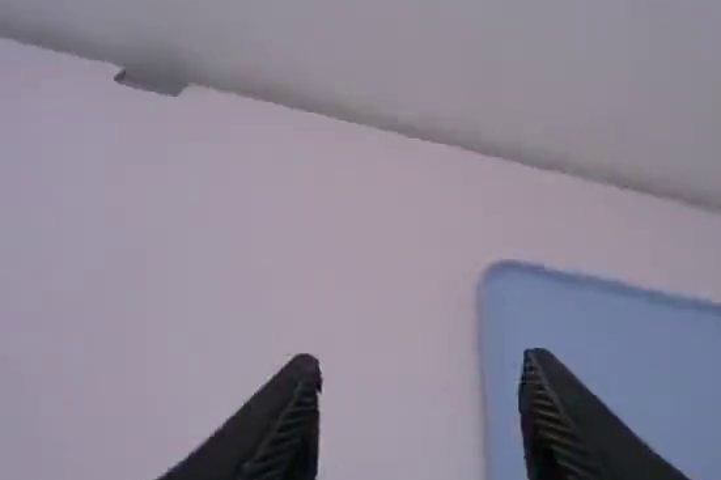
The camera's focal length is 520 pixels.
my fingertips and the blue tray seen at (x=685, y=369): how far apart? Roughly is fine. Spell it out.
three hundred ninety-four millimetres
